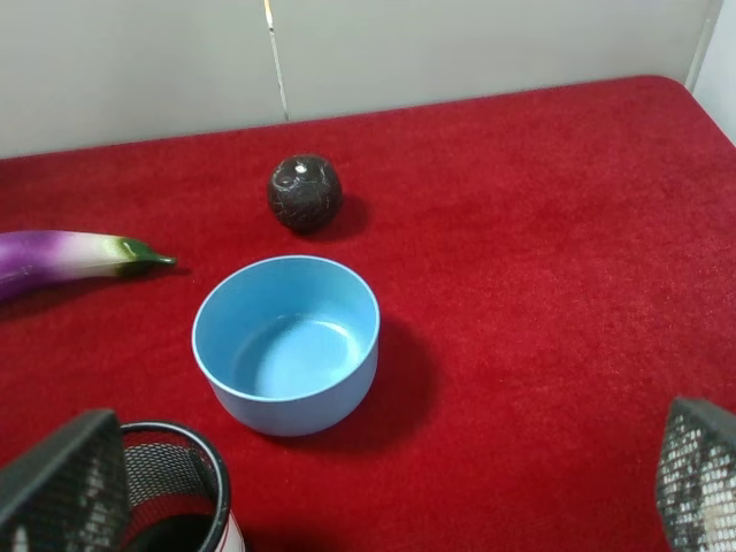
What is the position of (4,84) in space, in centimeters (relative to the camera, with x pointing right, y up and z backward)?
(-31.6, 16.6, -61.0)

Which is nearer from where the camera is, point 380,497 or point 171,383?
point 380,497

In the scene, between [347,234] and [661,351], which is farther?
[347,234]

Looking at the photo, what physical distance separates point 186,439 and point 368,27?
0.426 m

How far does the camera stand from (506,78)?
68.2 cm

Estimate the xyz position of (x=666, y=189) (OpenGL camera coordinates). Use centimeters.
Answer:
(23.9, 7.1, -57.2)

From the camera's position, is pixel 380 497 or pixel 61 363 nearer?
pixel 380 497

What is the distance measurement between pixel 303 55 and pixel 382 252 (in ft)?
0.705

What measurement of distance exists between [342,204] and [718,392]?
1.008 feet

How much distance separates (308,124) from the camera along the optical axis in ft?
2.176

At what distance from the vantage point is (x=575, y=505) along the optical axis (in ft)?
1.281

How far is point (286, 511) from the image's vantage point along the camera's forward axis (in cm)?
39.7

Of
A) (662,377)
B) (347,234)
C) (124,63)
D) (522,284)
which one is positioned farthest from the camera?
(124,63)

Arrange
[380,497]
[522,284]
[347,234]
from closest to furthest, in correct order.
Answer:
[380,497]
[522,284]
[347,234]

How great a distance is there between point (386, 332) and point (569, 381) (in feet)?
0.405

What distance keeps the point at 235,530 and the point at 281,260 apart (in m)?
0.183

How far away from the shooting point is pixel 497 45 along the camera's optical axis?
655mm

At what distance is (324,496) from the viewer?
402mm

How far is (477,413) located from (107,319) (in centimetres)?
26.9

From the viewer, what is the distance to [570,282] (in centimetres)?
50.7

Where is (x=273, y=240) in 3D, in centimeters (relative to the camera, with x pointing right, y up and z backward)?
(-7.7, 2.9, -55.2)

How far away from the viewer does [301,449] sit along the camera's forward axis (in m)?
0.423

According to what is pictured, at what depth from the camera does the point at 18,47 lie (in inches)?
23.17
